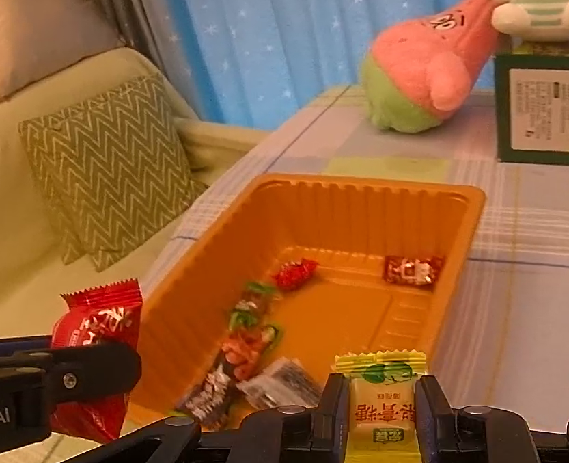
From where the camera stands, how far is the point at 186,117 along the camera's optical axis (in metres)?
1.543

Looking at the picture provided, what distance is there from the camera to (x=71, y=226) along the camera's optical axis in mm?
1258

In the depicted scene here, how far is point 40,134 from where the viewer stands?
3.809ft

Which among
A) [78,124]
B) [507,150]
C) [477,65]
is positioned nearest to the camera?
[507,150]

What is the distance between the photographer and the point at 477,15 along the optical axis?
1.931 ft

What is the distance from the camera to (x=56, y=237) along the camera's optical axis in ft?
4.316

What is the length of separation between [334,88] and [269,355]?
1.982ft

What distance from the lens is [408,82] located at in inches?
23.34

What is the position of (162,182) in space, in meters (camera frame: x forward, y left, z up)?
(1.310, 0.321, 0.129)

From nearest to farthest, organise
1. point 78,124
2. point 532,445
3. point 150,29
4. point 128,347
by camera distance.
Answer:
1. point 532,445
2. point 128,347
3. point 78,124
4. point 150,29

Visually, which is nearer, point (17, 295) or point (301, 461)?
point (301, 461)

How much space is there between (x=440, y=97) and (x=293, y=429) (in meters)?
0.531

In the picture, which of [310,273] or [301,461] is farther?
[310,273]

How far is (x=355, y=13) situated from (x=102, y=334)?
97.3 centimetres

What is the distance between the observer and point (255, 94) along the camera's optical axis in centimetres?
140.7

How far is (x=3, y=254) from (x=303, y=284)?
1.091 metres

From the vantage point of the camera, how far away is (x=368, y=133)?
0.678 m

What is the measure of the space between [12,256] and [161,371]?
108.4 centimetres

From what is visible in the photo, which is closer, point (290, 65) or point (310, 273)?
point (310, 273)

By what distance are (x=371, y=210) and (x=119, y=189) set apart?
93.9 centimetres

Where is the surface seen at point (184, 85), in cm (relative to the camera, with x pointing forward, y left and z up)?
(152.1, 32.0, 44.6)

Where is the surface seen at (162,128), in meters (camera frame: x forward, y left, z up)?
(1.316, 0.327, 0.270)

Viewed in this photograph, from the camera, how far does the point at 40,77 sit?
1.271 m
